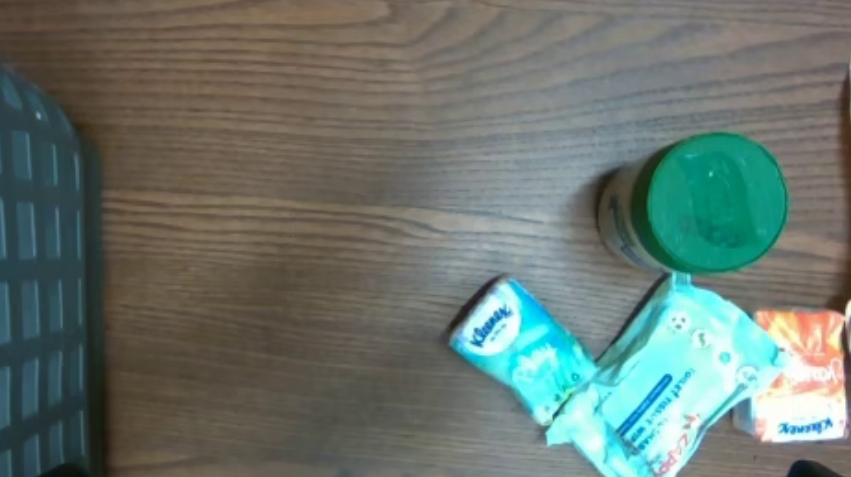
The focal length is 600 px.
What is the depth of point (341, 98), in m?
0.360
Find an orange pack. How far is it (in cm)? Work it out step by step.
Pixel: (796, 413)
Edges: (791, 312), (791, 441)
Size in the image = 441 - 312 = 129 px
Actual size ≈ 7.2 cm
Depth = focal length * actual size / size in the image = 600 * 7.2 / 129 = 33.5 cm
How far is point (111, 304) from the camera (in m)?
0.371
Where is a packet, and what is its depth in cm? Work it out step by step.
Pixel: (691, 360)
Edges: (602, 472), (736, 307)
Size in the image = sqrt((736 - 602)^2 + (472 - 307)^2) = 213 px
Actual size ≈ 12.1 cm
Depth = focal length * actual size / size in the image = 600 * 12.1 / 213 = 34.1 cm
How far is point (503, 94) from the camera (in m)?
0.356
